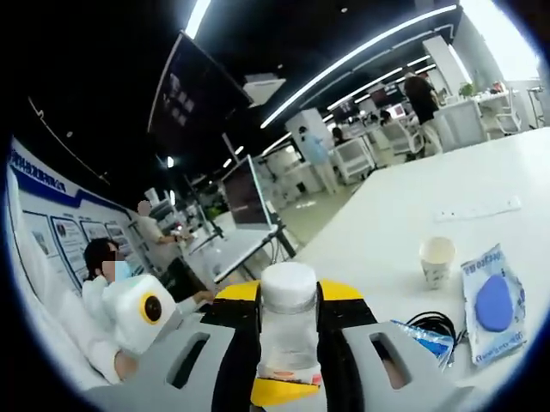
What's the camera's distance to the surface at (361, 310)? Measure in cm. 6.7 centimeters
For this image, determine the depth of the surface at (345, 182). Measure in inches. 151.6 inches
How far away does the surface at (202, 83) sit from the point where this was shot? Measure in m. 0.418 meters
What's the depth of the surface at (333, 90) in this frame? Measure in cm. 457.7 centimeters
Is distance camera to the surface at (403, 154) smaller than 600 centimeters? Yes
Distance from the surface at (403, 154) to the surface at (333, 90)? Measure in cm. 337.6 centimeters
